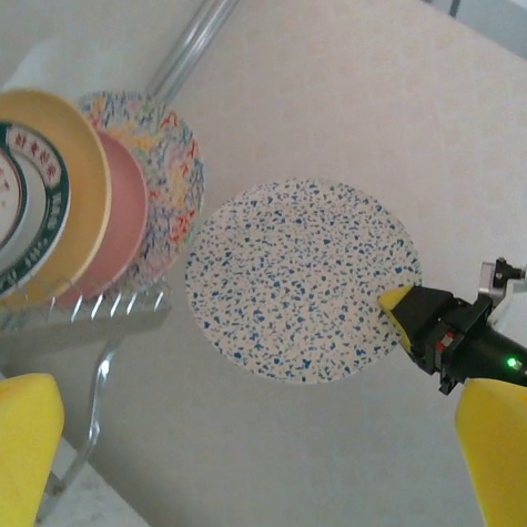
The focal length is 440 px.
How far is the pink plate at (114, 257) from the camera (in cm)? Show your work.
Physical span ≈ 15.4 cm
Edges: (93, 297), (128, 151)
Span in the image = √((128 - 93)² + (297 - 151)²) = 150 px
Depth = focal length · physical span / span in the image = 440 · 15.4 / 150 = 45.2 cm
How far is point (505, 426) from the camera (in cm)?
7.8
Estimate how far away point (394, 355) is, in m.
0.668
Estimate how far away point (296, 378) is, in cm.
41.1
